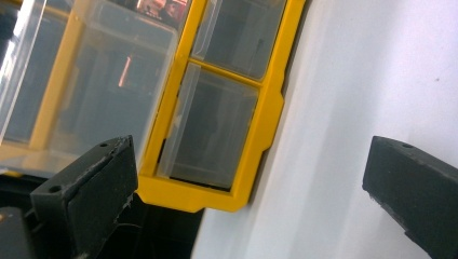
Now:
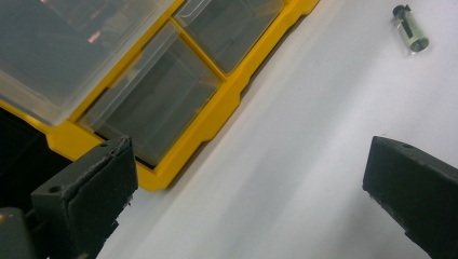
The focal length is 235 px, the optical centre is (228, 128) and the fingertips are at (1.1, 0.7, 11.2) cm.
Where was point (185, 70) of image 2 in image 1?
[230, 91]
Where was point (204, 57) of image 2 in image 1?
[235, 76]
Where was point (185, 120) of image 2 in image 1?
[240, 137]
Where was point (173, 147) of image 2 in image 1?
[239, 165]
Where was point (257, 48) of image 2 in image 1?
[280, 40]
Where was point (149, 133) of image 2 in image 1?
[219, 158]
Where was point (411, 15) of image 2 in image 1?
out of view
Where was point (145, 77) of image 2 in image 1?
[189, 116]
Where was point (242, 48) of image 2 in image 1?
[267, 47]
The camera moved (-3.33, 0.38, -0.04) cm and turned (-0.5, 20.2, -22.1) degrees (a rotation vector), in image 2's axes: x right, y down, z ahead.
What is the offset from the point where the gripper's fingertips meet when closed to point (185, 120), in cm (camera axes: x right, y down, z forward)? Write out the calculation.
Match in image 1: (240, 137)
Lens distortion: small
With the camera's turn undone = (240, 137) rotated by (0.5, -20.2, 22.1) degrees = (153, 123)
Parallax in x = 153 - 185 = -32 px
Pixels from centre = 153 - 228 = -75 px
Depth = (focal length * move right - pixels from centre * move ahead) / parallax = (235 * (-3.33) - (-75) * (-0.04)) / (-32) = (-782.55 - 3) / (-32) = -785.55 / (-32) = 24.5 cm
Right of the camera = (x - centre x) * depth / focal length = (185 - 228) * 24.5 / 235 = -4.5 cm
Down from the camera = (y - centre y) * depth / focal length = (120 - 128) * 24.5 / 235 = -0.8 cm
Offset = (right, down, depth) - fingertips = (-4.5, -0.8, 24.5) - (1.1, 0.7, 11.2) = (-5.6, -1.5, 13.3) cm
Between the fingers? no
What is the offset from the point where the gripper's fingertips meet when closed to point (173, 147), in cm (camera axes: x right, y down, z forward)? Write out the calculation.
Match in image 1: (239, 165)
Lens distortion: small
With the camera's turn undone = (239, 165) rotated by (0.5, -20.2, 22.1) degrees = (140, 150)
Parallax in x = 140 - 173 = -33 px
Pixels from centre = 140 - 228 = -88 px
Depth = (focal length * move right - pixels from centre * move ahead) / parallax = (235 * (-3.33) - (-88) * (-0.04)) / (-33) = (-782.55 - 3.52) / (-33) = -786.07 / (-33) = 23.8 cm
Right of the camera = (x - centre x) * depth / focal length = (173 - 228) * 23.8 / 235 = -5.6 cm
Down from the camera = (y - centre y) * depth / focal length = (147 - 128) * 23.8 / 235 = 1.9 cm
Offset = (right, down, depth) - fingertips = (-5.6, 1.9, 23.8) - (1.1, 0.7, 11.2) = (-6.7, 1.2, 12.6) cm
Between the fingers? no
